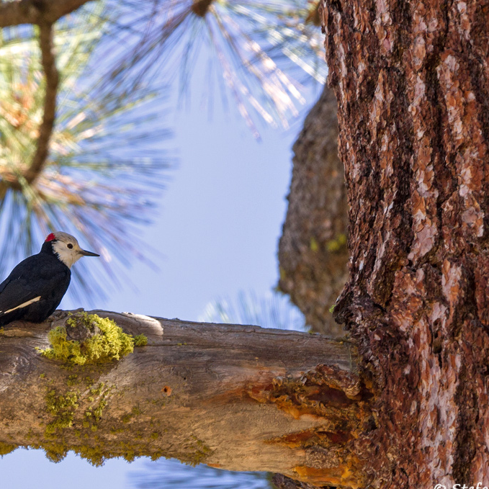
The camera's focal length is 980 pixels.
From end to end, how long is the moss clump on branch seen at [88, 341]? I need it in centimetres. A rough figure will do.
12
Checking: how far is the moss clump on branch seen at [88, 341] from my camera right now? I need it in centimetres. A rough figure will do.
109
